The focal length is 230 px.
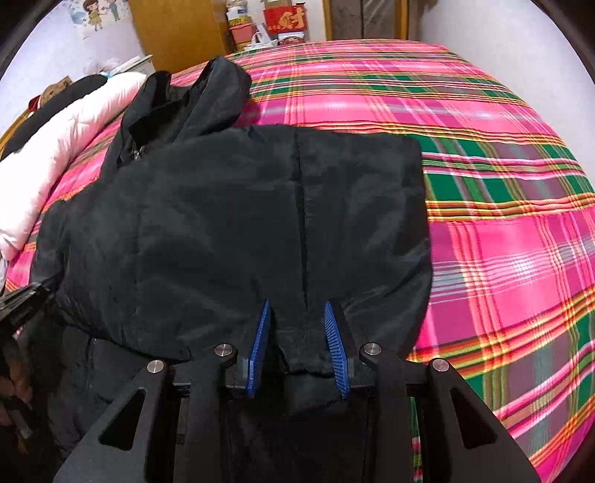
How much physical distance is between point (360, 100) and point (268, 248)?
1.033 feet

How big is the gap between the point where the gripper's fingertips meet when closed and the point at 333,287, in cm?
2.5

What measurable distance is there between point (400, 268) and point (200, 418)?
0.13 metres

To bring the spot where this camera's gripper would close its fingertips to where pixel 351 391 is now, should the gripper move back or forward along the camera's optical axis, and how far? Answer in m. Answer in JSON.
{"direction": "back", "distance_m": 0.068}

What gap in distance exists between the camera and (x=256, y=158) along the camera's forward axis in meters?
0.15

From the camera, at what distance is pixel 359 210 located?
14.2 centimetres

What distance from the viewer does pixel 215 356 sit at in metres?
0.07

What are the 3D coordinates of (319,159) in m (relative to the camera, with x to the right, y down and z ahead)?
(0.017, -0.066, 0.157)

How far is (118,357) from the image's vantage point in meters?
0.12

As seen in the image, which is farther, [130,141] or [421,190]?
[130,141]

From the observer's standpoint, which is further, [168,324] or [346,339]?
[168,324]

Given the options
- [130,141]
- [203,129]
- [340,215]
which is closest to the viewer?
[340,215]

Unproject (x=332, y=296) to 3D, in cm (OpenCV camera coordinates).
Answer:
(2.1, 2.7, 12.8)

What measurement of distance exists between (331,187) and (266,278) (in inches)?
2.91

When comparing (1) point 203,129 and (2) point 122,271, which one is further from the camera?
(1) point 203,129

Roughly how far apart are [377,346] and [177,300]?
11.6cm

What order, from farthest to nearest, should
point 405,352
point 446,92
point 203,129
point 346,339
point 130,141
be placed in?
1. point 446,92
2. point 130,141
3. point 203,129
4. point 405,352
5. point 346,339

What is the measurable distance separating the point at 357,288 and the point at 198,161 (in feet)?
0.46

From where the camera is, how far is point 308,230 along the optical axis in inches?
5.49

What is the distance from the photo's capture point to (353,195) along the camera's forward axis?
0.15 metres

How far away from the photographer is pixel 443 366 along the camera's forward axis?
6.0cm

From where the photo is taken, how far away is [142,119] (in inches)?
8.80

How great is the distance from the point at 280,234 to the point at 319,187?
0.04 meters

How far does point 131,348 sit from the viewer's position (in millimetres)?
122

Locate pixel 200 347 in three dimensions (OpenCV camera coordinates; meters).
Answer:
(-0.057, 0.058, 0.120)

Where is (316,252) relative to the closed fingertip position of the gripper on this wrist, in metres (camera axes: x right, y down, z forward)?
(0.011, -0.035, 0.006)

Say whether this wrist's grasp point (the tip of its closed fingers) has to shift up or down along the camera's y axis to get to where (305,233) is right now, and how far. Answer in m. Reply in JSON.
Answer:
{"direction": "up", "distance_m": 0.047}
